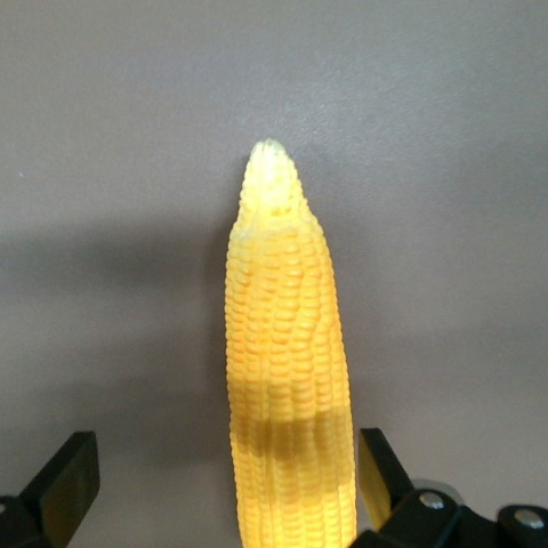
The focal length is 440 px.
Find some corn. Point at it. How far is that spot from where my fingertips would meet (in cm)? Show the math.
Where the fingertips would meet: at (229, 436), depth ≈ 16.4 cm
Corn: at (292, 448), depth ≈ 16.3 cm
Ahead = object depth − fingertip depth = 16.3 − 16.4 = -0.1 cm
Right of the fingertips ≈ 2.4 cm
Down from the fingertips ≈ 0.4 cm
Straight-line distance = √(ahead² + right² + down²) = √((-0.1)² + 2.4² + 0.4²) = 2.4 cm
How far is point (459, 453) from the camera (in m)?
0.206
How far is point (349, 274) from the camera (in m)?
0.190
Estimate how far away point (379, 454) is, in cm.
12.8
